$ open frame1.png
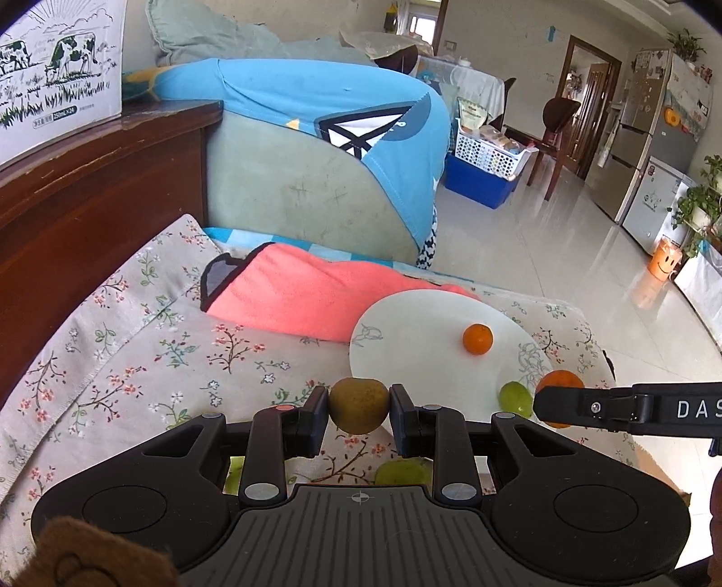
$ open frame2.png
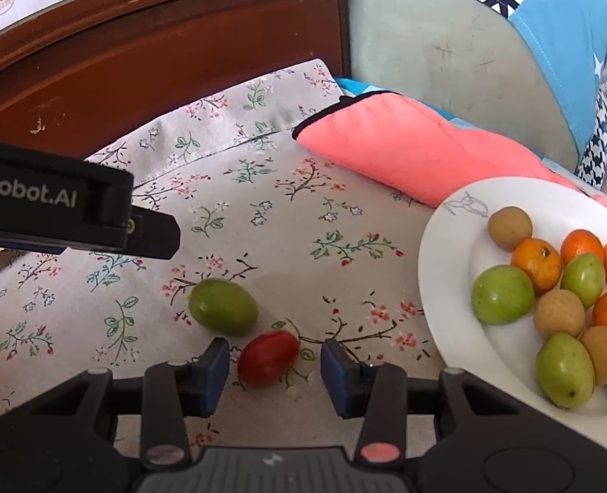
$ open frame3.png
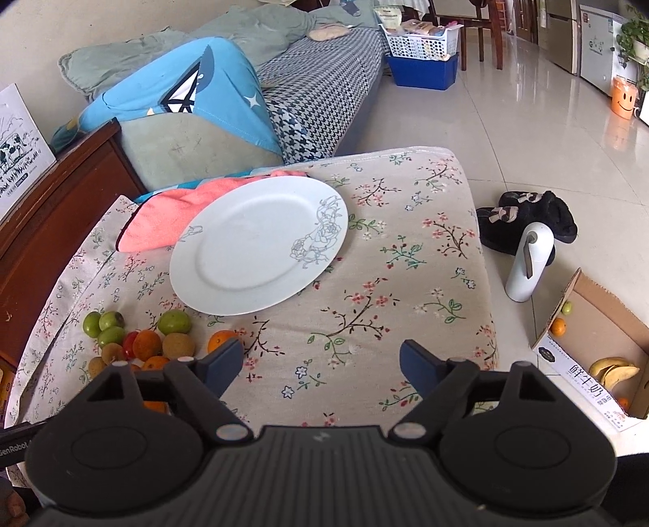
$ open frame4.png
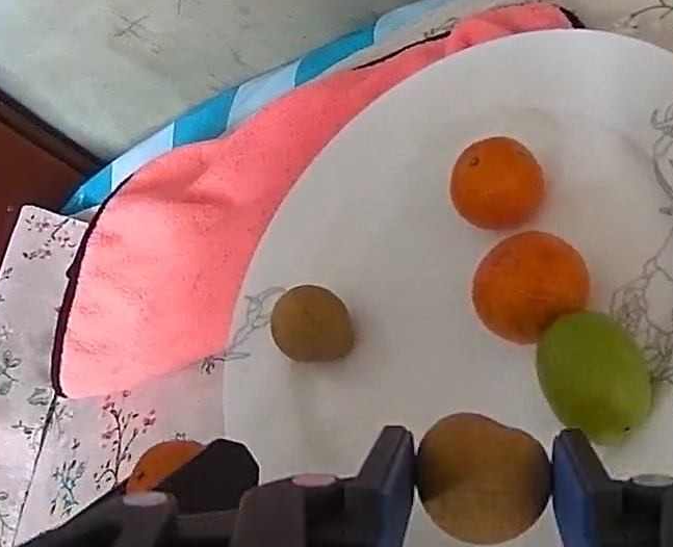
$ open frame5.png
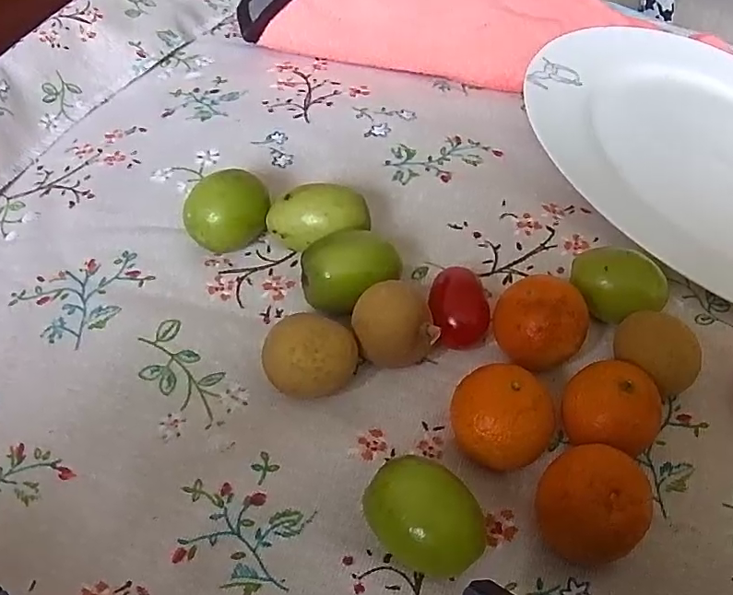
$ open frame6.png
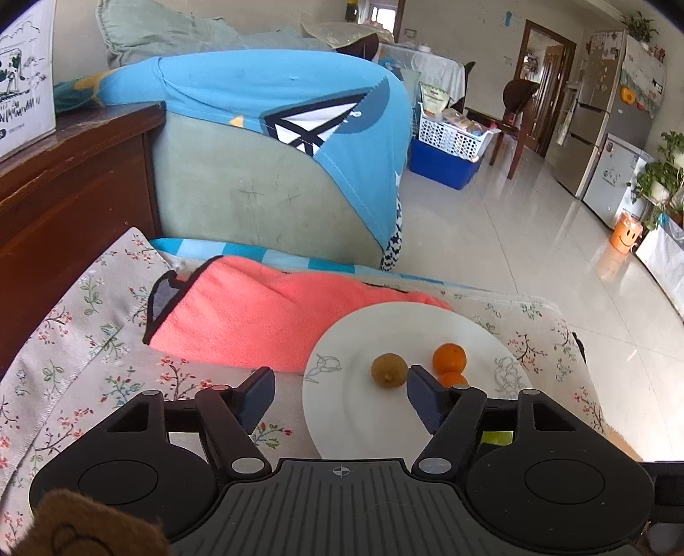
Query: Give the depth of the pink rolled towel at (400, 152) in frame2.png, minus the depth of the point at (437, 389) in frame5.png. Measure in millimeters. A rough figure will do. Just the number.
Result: 39
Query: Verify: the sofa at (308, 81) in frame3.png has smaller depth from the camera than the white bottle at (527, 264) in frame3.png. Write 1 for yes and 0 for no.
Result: 0
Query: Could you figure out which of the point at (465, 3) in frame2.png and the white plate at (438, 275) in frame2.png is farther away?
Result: point at (465, 3) in frame2.png
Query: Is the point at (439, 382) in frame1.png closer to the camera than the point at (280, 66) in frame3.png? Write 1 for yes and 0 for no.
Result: 1
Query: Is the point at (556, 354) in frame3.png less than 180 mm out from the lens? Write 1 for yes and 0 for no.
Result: 0
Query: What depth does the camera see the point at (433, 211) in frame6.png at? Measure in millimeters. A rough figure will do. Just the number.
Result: 1350
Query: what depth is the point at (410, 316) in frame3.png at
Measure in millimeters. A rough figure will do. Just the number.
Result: 231
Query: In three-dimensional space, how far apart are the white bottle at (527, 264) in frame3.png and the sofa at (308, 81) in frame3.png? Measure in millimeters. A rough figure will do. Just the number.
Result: 648
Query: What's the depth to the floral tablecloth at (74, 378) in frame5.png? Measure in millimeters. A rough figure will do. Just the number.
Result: 223
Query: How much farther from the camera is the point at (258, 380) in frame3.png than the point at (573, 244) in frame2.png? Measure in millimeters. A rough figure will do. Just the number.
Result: 46
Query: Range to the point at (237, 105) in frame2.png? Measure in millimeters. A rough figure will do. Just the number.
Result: 342
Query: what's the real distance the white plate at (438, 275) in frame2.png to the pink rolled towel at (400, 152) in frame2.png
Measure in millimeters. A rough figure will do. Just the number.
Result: 116
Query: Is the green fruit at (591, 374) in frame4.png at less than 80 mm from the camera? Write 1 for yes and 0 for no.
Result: 0
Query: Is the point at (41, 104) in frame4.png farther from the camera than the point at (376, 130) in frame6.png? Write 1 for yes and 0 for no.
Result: 1
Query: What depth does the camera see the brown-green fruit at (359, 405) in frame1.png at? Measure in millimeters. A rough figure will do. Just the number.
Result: 135
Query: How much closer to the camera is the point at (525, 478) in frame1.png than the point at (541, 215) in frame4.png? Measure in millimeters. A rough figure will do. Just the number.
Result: 185
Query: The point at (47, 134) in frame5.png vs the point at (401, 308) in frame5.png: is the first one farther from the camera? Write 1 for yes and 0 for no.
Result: 1
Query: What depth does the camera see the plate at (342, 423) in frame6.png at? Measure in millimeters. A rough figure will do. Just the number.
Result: 215
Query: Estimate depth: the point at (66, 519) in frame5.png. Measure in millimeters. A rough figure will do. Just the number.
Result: 190
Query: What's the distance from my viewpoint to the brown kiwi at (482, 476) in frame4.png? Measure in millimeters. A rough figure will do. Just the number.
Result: 131
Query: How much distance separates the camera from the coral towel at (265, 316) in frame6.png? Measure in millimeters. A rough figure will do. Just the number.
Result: 266
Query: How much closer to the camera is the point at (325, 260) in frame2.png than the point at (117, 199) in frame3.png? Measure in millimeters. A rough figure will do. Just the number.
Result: 264
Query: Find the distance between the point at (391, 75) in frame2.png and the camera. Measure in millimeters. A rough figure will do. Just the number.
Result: 424
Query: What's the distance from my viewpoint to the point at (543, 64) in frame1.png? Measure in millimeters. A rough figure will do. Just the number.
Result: 3070
